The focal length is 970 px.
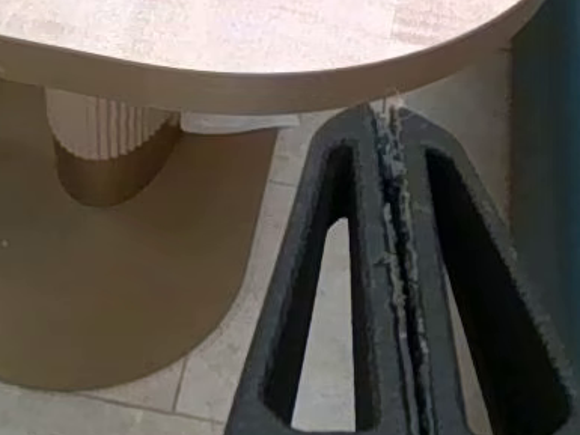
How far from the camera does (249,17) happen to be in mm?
307

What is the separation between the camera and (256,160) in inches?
47.48

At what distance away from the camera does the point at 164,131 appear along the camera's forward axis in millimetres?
1147

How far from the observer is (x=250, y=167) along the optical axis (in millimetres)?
1199

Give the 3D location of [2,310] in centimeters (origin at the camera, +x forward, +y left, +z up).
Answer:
(105.2, 31.6, -10.1)

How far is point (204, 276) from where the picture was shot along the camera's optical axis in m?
1.10

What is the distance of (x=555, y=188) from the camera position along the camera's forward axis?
2.510 feet

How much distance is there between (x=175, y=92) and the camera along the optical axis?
0.30 metres

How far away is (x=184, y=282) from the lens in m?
1.10

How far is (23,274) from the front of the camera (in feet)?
3.54
